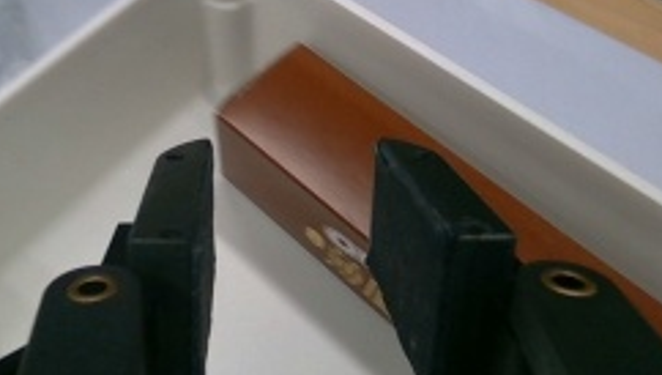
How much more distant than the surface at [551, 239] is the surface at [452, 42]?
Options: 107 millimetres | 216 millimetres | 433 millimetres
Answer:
107 millimetres
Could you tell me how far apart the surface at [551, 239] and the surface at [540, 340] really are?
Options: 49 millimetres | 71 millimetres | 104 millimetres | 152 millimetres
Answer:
152 millimetres
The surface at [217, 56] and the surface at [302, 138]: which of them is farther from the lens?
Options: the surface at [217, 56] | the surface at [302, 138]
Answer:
the surface at [217, 56]
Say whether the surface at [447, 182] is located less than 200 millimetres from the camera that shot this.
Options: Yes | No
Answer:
Yes
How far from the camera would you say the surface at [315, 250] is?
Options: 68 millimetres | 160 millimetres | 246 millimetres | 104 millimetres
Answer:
246 millimetres
